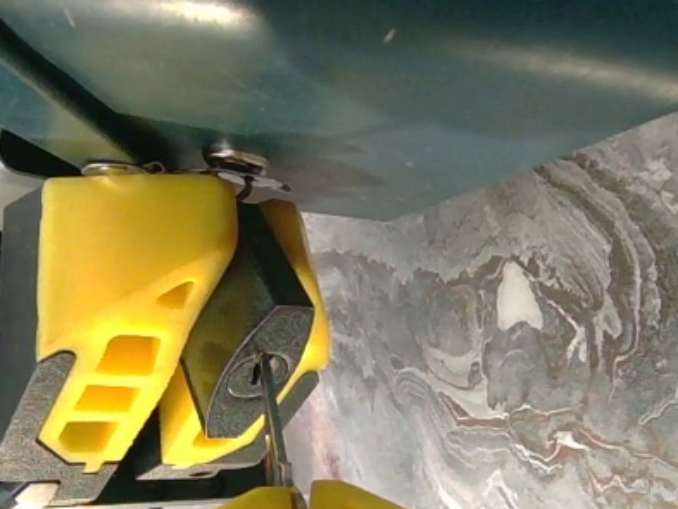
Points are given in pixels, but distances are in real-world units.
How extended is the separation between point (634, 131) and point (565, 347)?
5.1 cm

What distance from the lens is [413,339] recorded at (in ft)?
0.80

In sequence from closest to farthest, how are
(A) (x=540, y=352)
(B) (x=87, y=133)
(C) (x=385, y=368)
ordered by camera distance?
(B) (x=87, y=133) → (A) (x=540, y=352) → (C) (x=385, y=368)

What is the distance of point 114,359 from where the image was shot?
0.12 meters

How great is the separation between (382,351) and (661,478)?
0.16 metres

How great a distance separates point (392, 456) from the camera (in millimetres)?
270

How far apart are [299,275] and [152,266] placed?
0.03 metres

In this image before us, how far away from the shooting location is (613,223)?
0.14 m

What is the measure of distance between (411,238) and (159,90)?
7.04 inches

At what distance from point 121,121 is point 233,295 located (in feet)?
0.14

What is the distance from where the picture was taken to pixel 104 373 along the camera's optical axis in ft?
0.37

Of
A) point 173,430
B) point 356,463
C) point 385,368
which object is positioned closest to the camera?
point 173,430

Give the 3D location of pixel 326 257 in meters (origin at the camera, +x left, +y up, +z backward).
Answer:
(0.007, -0.002, -0.359)

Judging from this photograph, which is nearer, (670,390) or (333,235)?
(670,390)

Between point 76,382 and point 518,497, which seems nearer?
point 76,382

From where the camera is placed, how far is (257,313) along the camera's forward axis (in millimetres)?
115

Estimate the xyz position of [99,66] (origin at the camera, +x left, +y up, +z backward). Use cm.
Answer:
(2.3, 1.8, -6.3)

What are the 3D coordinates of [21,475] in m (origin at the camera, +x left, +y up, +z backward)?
(0.064, -0.044, -0.130)

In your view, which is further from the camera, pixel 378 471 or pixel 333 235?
pixel 333 235

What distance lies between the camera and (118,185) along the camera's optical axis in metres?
0.11

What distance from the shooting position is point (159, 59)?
0.06 meters

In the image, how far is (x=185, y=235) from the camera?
4.22 inches

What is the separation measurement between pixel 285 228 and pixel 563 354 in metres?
0.07
